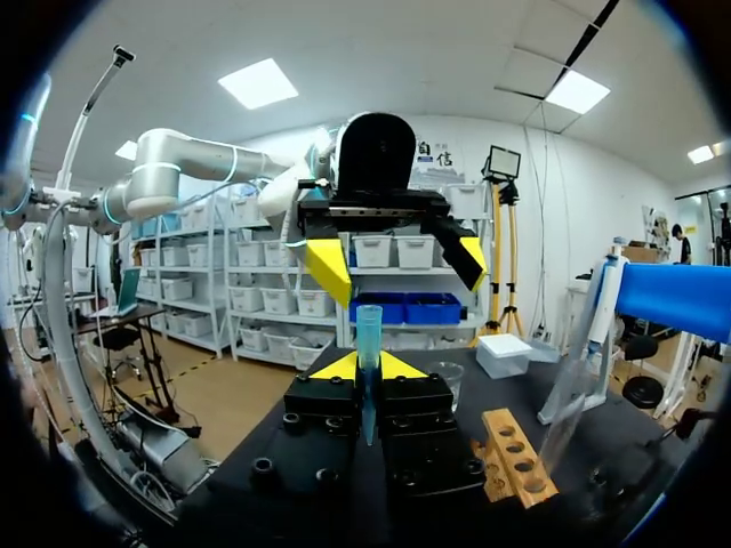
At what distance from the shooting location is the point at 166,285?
7.170 feet

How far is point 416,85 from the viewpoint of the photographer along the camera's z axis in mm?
1752

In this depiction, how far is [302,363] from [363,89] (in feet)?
8.346

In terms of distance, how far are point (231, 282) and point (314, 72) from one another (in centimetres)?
233.4

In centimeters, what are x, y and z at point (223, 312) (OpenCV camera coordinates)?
(-167.0, 51.5, 233.9)

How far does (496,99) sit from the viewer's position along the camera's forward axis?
1.760 m

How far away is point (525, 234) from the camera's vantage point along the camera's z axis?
2.132 meters

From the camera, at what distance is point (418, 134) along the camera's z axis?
2.275 m

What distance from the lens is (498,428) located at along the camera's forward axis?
195mm

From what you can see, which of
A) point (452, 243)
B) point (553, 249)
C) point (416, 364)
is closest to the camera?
point (452, 243)

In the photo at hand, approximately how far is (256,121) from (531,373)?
316.5cm

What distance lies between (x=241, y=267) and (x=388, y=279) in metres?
1.429

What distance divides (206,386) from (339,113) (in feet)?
9.810

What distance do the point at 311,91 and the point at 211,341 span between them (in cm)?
281.2

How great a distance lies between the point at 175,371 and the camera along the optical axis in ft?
5.087

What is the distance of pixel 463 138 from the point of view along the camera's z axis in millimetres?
2207

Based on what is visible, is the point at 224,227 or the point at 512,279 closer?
the point at 512,279

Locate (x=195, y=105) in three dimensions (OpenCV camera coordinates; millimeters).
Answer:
(-1854, -1714, 1605)

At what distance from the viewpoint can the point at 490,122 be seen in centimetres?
215.0

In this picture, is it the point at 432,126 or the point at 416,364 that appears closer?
the point at 416,364

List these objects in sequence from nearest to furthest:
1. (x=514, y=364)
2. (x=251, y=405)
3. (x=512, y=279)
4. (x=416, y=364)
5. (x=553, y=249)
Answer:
(x=514, y=364), (x=416, y=364), (x=251, y=405), (x=512, y=279), (x=553, y=249)

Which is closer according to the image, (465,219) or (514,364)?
(514,364)

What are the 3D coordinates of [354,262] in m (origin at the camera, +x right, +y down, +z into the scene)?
(-0.125, -0.039, 1.907)
